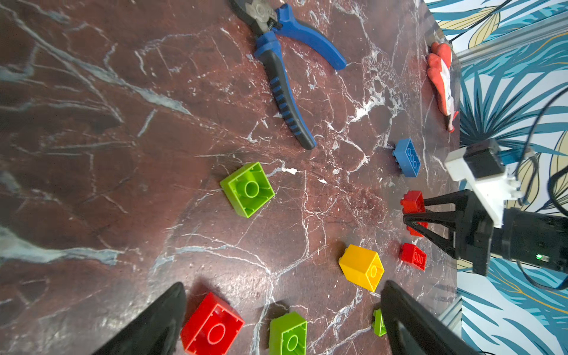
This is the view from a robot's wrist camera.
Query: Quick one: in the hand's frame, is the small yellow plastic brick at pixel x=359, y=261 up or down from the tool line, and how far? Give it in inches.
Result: Down 4.3 in
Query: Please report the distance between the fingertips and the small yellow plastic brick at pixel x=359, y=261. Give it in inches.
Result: 7.2 in
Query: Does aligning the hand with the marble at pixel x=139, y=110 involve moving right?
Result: No
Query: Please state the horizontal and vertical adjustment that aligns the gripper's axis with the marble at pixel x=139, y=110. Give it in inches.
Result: Left 3.9 in and up 2.6 in
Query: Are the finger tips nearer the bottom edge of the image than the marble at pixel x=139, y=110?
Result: Yes
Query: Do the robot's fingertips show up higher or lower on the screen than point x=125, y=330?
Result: Higher
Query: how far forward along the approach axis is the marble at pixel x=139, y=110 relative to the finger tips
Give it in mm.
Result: 79 mm
